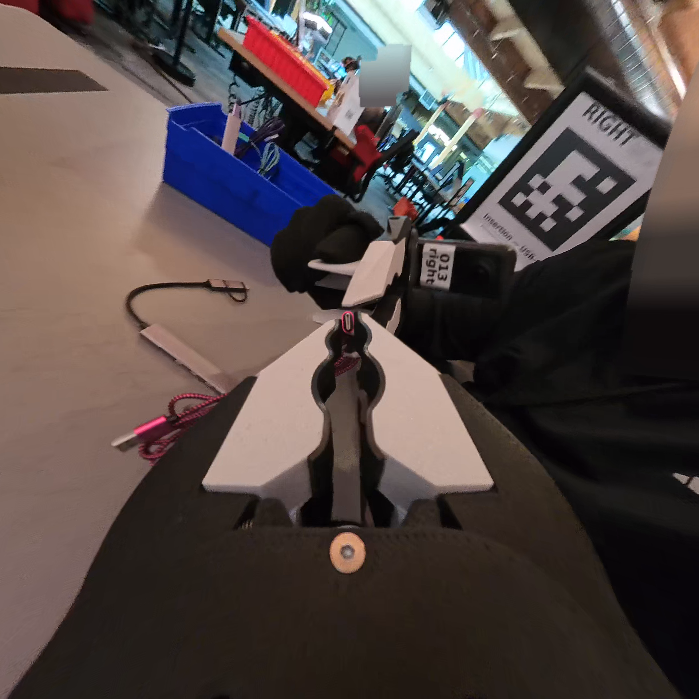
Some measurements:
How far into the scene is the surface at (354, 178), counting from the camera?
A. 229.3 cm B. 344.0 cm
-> A
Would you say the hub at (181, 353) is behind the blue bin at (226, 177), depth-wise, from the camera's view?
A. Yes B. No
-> B
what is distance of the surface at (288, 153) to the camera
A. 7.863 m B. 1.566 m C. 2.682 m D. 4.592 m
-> C
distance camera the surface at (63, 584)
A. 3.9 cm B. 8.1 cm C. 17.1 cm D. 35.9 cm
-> C
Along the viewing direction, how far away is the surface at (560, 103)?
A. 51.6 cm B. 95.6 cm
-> A
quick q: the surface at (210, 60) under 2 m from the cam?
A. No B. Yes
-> A
